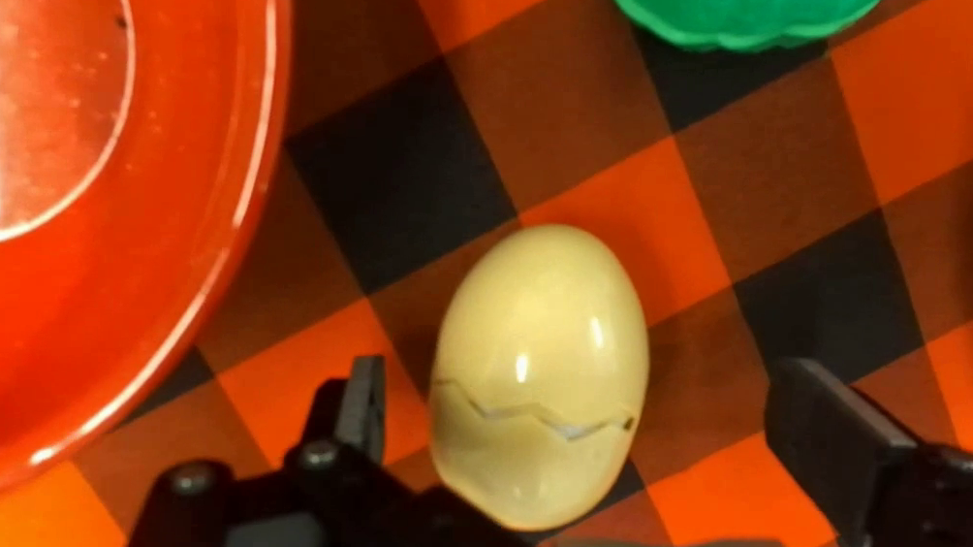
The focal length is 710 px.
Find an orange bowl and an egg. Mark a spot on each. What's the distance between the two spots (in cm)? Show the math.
Orange bowl: pixel (75, 67), depth ≈ 15.1 cm
Egg: pixel (540, 372), depth ≈ 14.1 cm
Gap across the image ≈ 11.6 cm
Depth gap = 15.1 - 14.1 = 1.0 cm
Distance = √(gap across the image² + depth gap²) = √(11.6² + 1.0²) = 11.6 cm
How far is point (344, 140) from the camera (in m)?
0.16
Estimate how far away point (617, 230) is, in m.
0.17
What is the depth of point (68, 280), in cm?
15.1
